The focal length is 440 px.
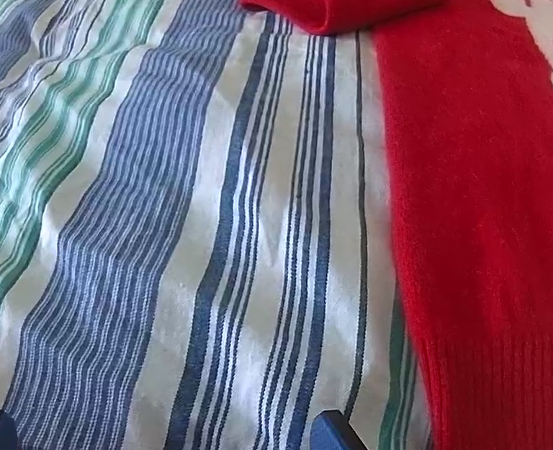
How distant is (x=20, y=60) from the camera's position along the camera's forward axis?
0.30 metres

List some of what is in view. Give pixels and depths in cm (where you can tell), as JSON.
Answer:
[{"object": "red knitted sweater", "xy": [549, 222]}, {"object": "striped bedspread", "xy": [138, 192], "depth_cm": 19.2}]

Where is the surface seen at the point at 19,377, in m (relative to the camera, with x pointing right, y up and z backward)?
(-0.095, -0.056, -0.139)

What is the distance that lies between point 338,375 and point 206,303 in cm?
5.3

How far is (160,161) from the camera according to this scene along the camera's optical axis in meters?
0.20

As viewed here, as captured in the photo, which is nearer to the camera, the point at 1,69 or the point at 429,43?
the point at 429,43

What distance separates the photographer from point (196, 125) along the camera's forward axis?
8.47 inches

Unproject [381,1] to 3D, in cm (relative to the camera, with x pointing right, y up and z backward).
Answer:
(7.5, 14.4, -25.8)

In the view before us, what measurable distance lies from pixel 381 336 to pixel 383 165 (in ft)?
0.26

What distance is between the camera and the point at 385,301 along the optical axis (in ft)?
0.51

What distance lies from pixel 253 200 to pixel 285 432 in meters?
0.09

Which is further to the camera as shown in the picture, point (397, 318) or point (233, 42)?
point (233, 42)

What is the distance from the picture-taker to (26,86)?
268mm

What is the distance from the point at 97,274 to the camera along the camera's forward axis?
6.51 inches

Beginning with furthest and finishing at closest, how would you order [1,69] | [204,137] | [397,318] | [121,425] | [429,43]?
1. [1,69]
2. [429,43]
3. [204,137]
4. [397,318]
5. [121,425]

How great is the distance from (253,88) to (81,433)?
18.4 centimetres

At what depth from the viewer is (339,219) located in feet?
0.58

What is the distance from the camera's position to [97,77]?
0.26 m
